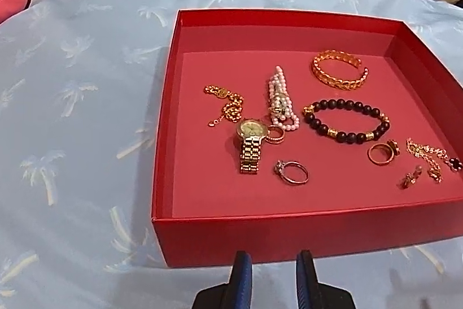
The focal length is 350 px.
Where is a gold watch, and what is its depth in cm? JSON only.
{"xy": [252, 133], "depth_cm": 23.7}
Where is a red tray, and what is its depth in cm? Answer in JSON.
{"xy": [214, 196], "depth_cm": 22.2}
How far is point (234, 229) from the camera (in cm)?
16.0
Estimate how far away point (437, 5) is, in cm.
46.5
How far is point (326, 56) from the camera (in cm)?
34.8
